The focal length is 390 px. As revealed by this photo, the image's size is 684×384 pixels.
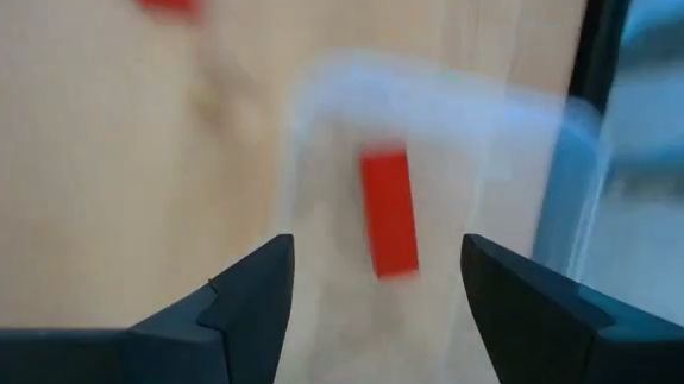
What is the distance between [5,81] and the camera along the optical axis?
18.7cm

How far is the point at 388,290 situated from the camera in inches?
9.89

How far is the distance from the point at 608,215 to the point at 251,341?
0.322 meters

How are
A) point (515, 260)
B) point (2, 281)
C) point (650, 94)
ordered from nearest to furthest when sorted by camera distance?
point (515, 260), point (2, 281), point (650, 94)

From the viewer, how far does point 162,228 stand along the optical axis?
0.691 ft

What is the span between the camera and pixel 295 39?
0.227m

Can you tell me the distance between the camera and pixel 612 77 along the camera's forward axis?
0.292 meters

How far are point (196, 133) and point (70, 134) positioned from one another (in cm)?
6.3

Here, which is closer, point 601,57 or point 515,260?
point 515,260

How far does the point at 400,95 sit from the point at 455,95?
0.040 meters

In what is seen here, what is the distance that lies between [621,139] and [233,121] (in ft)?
0.956

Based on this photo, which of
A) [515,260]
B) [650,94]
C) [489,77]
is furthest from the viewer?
[650,94]

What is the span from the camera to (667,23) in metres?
0.291

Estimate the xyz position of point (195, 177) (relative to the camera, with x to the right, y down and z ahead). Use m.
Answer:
(-0.082, -0.008, 0.214)

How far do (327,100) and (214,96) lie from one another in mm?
66

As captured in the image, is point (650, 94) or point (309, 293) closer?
point (309, 293)

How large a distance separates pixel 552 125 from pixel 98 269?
1.009 feet

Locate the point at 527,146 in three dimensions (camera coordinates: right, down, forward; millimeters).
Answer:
(133, -32, 276)

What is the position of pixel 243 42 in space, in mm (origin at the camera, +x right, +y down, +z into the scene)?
(-57, -86, 218)

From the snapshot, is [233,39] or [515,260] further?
[233,39]

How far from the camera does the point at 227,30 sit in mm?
215

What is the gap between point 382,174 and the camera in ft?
0.763

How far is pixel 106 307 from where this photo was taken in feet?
0.671
